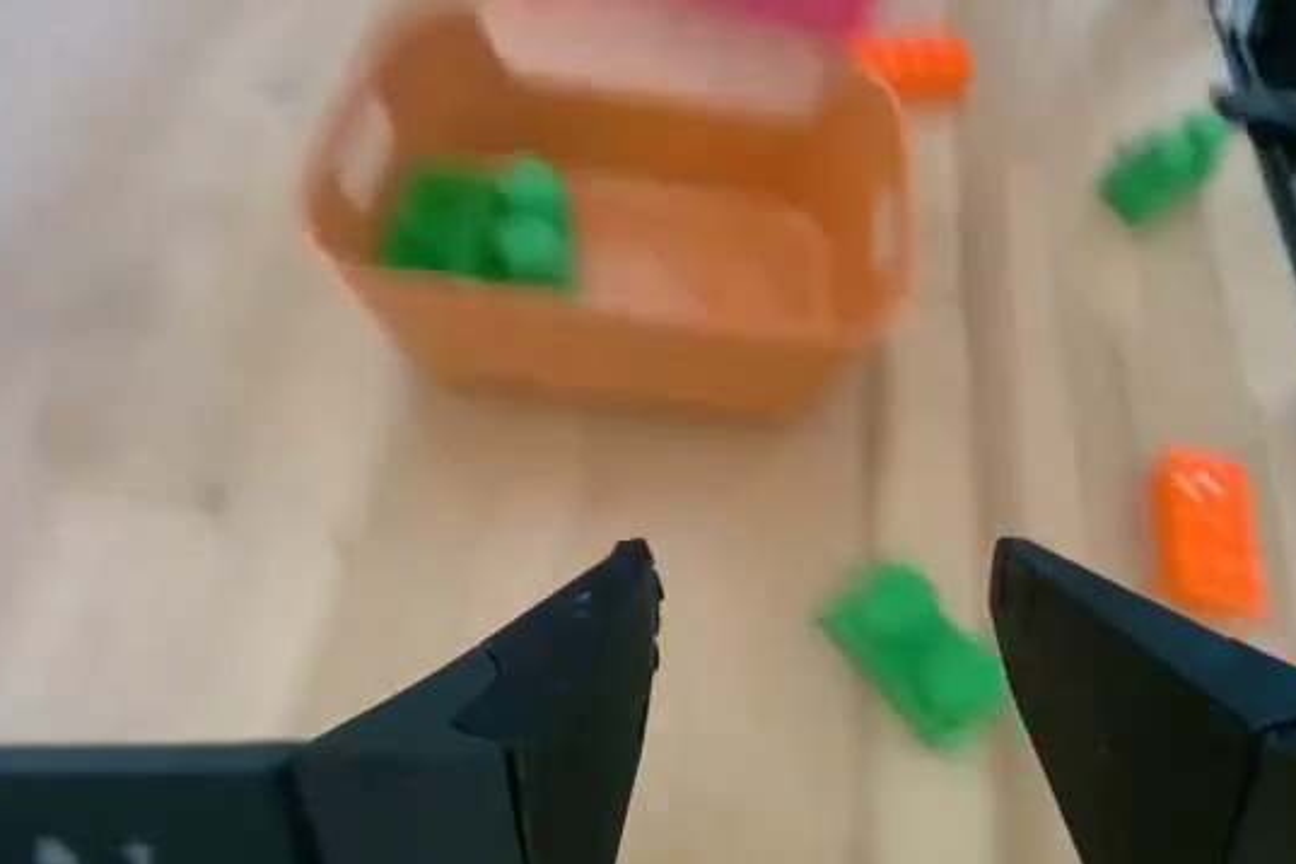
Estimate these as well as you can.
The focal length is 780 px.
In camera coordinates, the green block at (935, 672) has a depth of 252 mm.
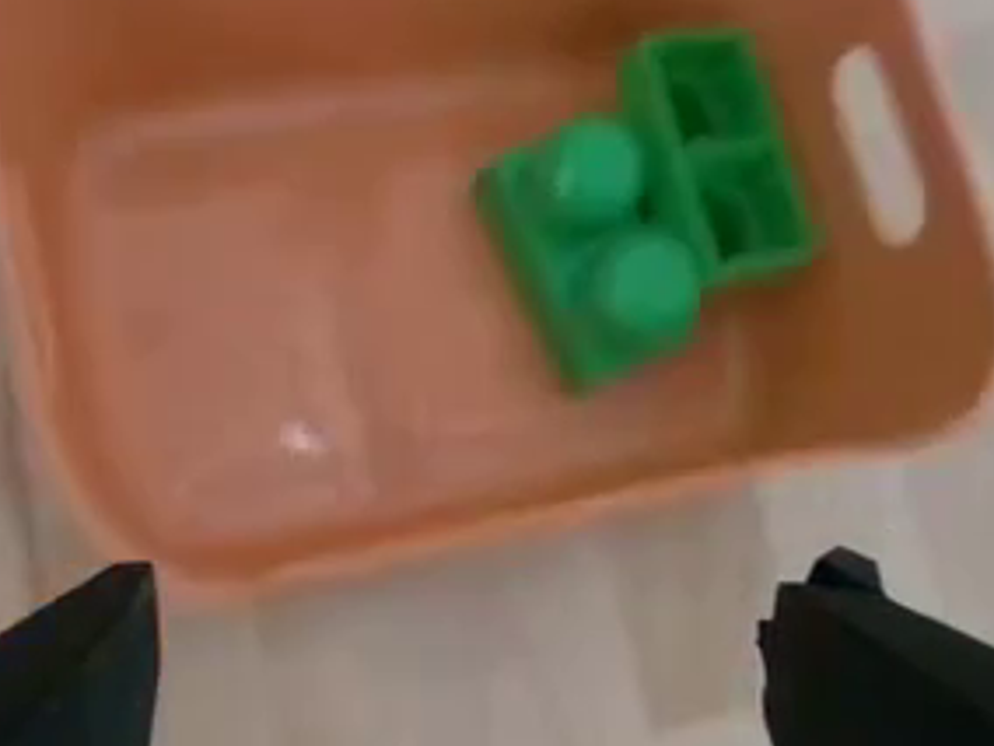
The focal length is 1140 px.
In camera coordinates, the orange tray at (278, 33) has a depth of 273 mm.
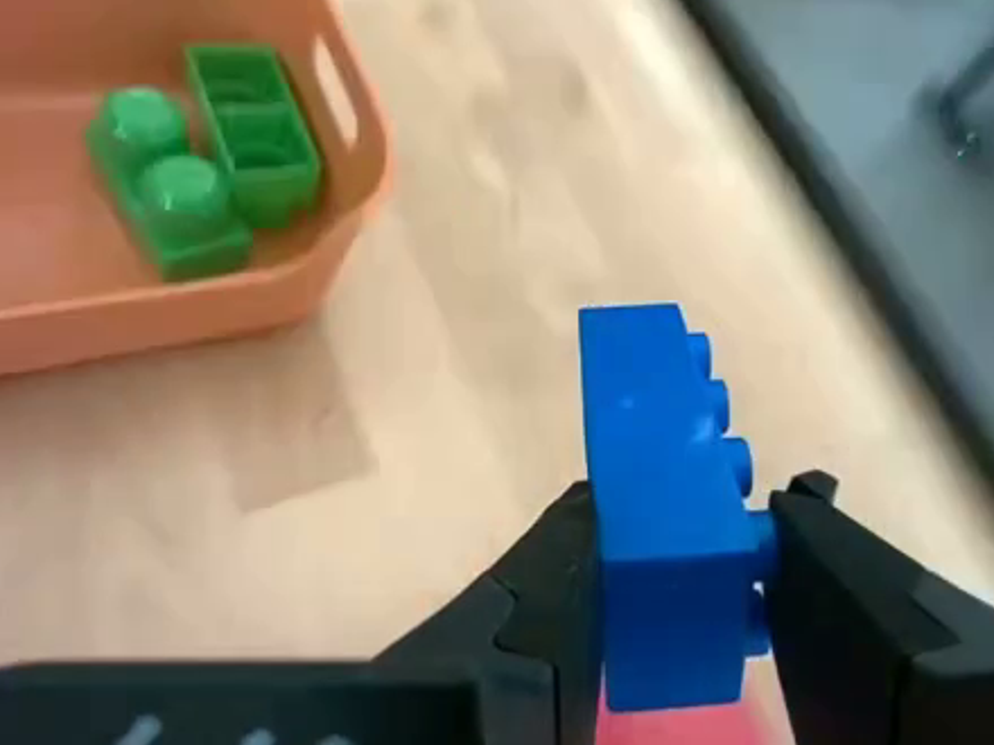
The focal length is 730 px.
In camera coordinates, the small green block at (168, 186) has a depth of 240 mm.
